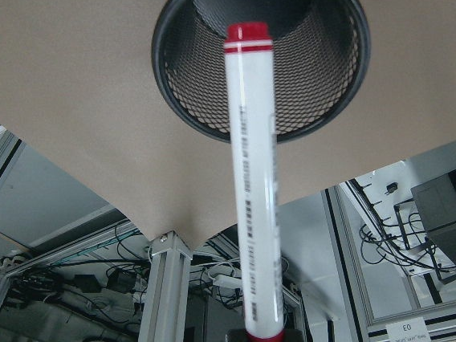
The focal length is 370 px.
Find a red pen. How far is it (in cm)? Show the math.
Pixel: (254, 181)
Edges: (234, 183), (275, 181)
Span in the image = √((275 - 234)² + (183 - 181)²) = 41 px
Real span ≈ 1.2 cm
Distance from the camera = focal length · real span / span in the image = 370 · 1.2 / 41 = 10.8 cm
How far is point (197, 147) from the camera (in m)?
0.336
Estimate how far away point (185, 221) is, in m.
0.406
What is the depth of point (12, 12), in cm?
24.8
